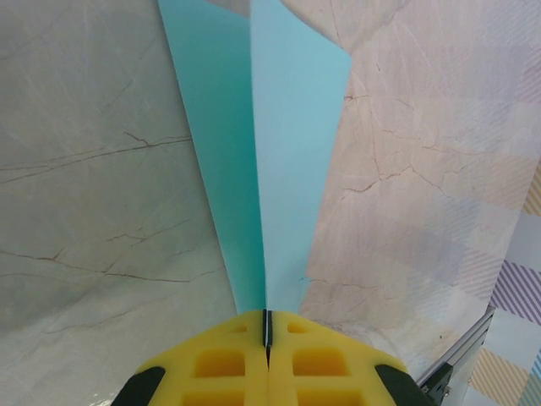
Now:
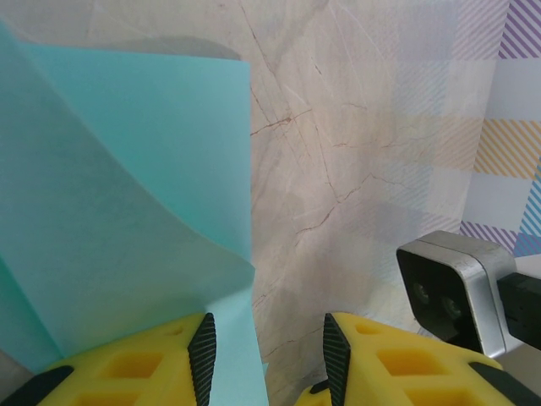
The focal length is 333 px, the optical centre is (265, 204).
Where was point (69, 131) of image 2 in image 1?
[231, 65]
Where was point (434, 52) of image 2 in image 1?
[483, 78]
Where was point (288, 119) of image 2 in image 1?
[351, 97]
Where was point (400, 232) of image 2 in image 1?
[433, 234]
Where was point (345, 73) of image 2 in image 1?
[399, 75]
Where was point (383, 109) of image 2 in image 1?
[428, 114]
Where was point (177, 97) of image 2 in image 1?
[286, 61]
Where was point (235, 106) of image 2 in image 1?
[318, 77]
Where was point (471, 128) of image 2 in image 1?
[522, 163]
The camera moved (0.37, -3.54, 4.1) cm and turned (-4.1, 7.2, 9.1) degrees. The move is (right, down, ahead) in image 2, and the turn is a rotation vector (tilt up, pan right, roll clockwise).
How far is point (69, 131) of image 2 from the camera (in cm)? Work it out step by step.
Same point in image 1: (231, 65)
Lens distortion: small
Corrected for the turn = (231, 65) rotated by (4.1, -7.2, -9.1) degrees = (161, 43)
Disparity in x = 161 - 69 = 92 px
Pixels from centre = 161 - 265 = -104 px
Depth = (focal length * move right - pixels from centre * move ahead) / disparity = (333 * 0.37 - (-104) * 4.1) / 92 = (123.21 - (-426.4)) / 92 = 549.61 / 92 = 6.0 cm
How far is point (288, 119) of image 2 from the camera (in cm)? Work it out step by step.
Same point in image 1: (351, 97)
Lens distortion: small
Corrected for the turn = (351, 97) rotated by (4.1, -7.2, -9.1) degrees = (290, 64)
Disparity in y = 64 - 119 = -55 px
Pixels from centre = 64 - 204 = -140 px
Depth = (focal length * move down - pixels from centre * move ahead) / disparity = (333 * (-3.54) - (-140) * 4.1) / (-55) = (-1178.82 - (-574)) / (-55) = -604.82 / (-55) = 11.0 cm
